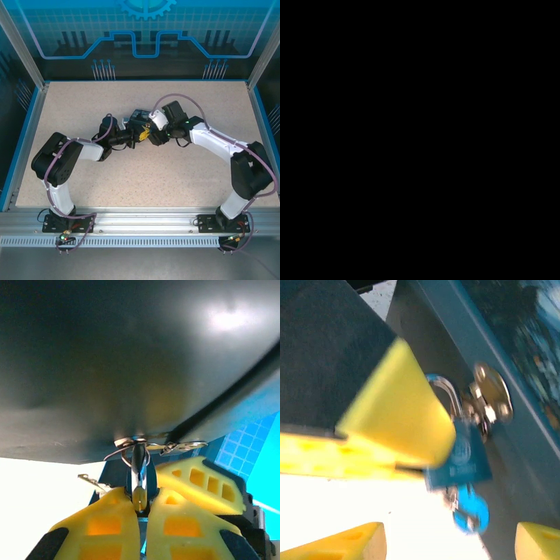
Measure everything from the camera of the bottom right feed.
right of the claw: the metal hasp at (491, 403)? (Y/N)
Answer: Y
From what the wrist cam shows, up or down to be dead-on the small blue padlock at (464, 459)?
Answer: Up
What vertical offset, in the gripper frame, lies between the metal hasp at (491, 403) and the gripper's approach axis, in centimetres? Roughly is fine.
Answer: Up: 4 cm
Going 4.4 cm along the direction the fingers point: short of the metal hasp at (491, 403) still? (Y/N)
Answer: N
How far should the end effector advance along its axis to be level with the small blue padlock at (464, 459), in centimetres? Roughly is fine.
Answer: About 1 cm
